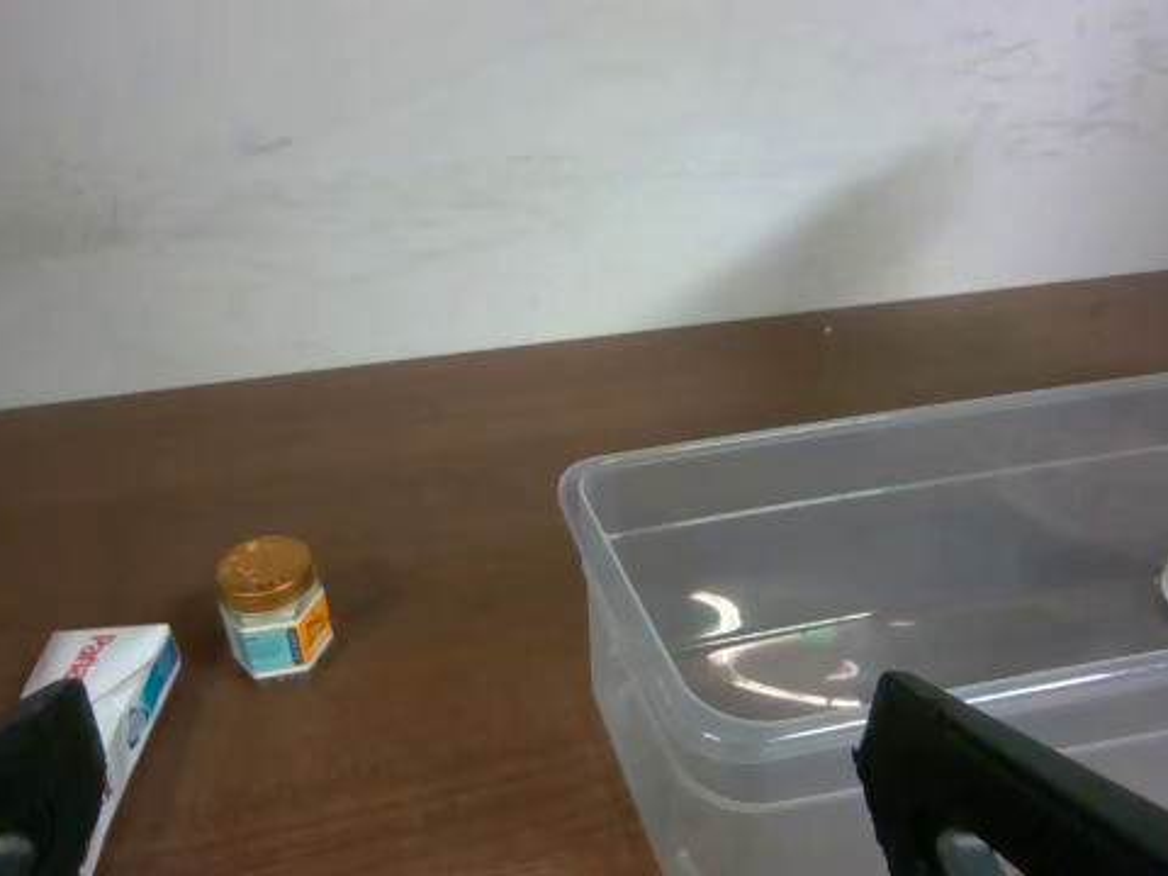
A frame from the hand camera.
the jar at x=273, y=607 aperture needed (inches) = 1.6
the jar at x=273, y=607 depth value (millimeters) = 318
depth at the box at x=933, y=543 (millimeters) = 329
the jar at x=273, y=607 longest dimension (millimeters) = 59
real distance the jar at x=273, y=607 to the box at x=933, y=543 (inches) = 10.8
